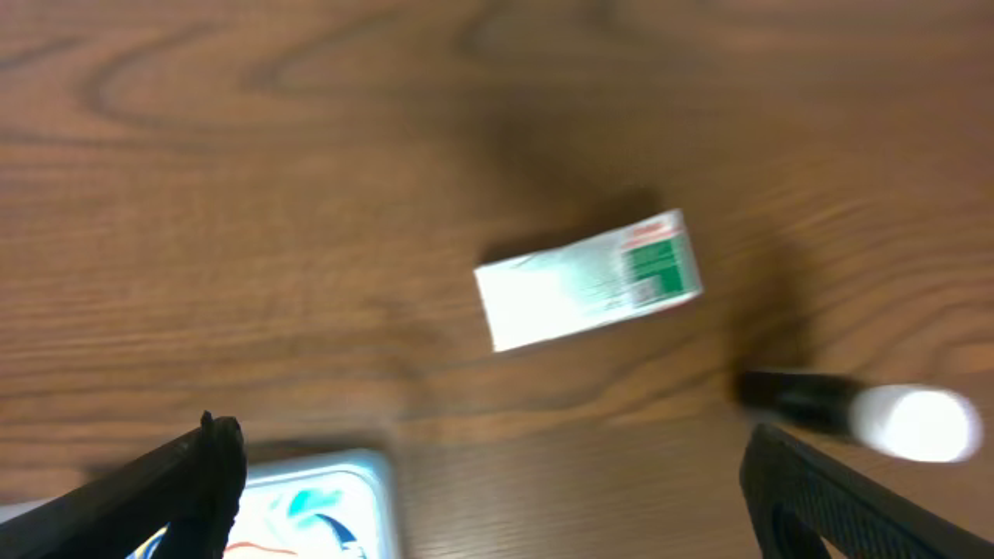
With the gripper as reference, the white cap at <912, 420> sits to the right.
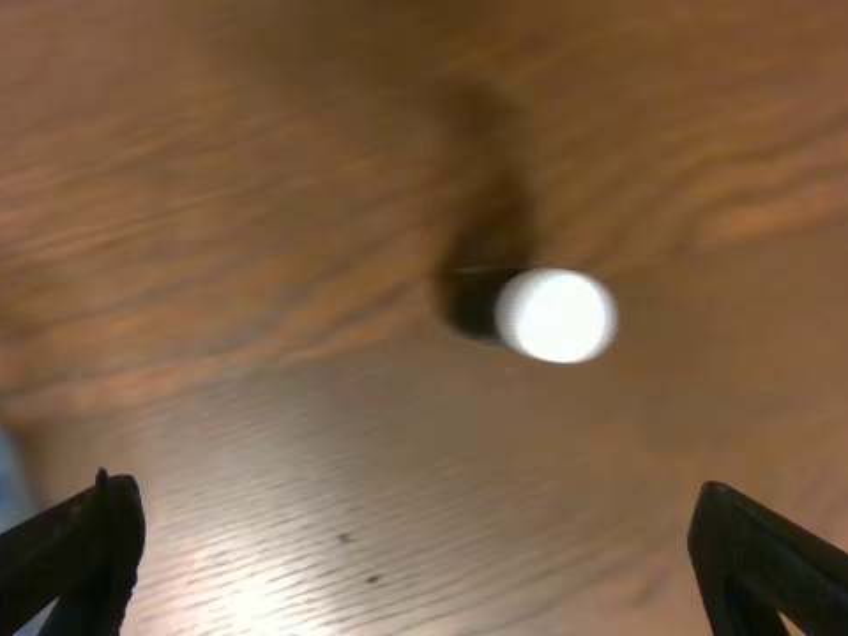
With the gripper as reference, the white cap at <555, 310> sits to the right.
